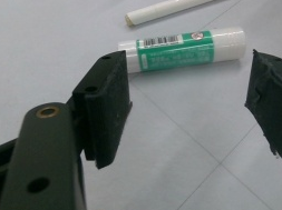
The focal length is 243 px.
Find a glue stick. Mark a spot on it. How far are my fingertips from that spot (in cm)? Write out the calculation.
Where the fingertips would meet: at (183, 82), depth ≈ 10.8 cm
Glue stick: at (185, 48), depth ≈ 17.9 cm
Forward = object depth − fingertip depth = 17.9 − 10.8 = 7.1 cm
Right of the fingertips ≈ 0.5 cm
Down from the fingertips ≈ -2.9 cm
Straight-line distance = √(forward² + right² + down²) = √(7.1² + 0.5² + (-2.9)²) = 7.7 cm
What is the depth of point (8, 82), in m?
0.193
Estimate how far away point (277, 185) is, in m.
0.145
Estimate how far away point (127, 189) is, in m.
0.146
